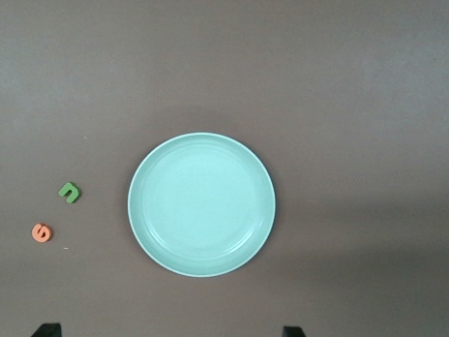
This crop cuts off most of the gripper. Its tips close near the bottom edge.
Q: After a 670 mm push forward along its pointing axis, is the end effector still shy of the round mint-green plate at pixel [200, 192]?
A: No
Q: I need to line up with the round mint-green plate at pixel [200, 192]. How far sideways? A rough figure will do. Answer in a sentence.
A: Centering the tool tip on the round mint-green plate at pixel [200, 192] calls for a sideways translation of 16 mm right.
